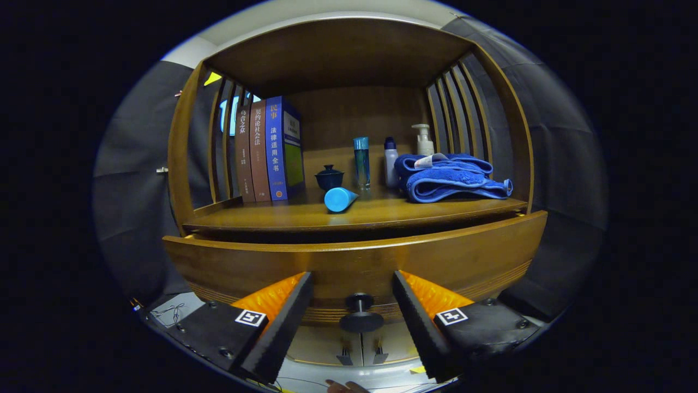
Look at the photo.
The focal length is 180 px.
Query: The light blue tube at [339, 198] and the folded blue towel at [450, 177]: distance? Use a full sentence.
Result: The light blue tube at [339, 198] and the folded blue towel at [450, 177] are 0.153 m apart.
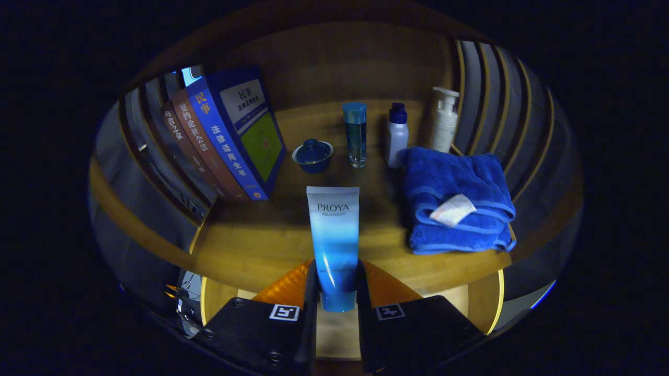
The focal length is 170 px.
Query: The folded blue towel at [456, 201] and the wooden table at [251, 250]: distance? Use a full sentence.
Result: The folded blue towel at [456, 201] and the wooden table at [251, 250] are 0.281 m apart.
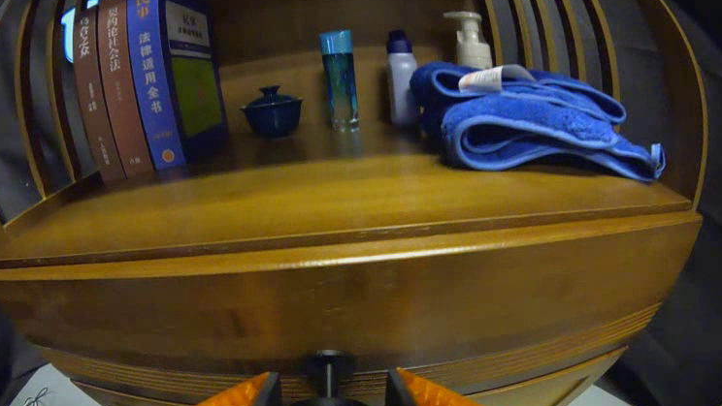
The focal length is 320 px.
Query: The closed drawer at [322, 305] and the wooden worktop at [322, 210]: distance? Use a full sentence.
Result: The closed drawer at [322, 305] and the wooden worktop at [322, 210] are 0.048 m apart.
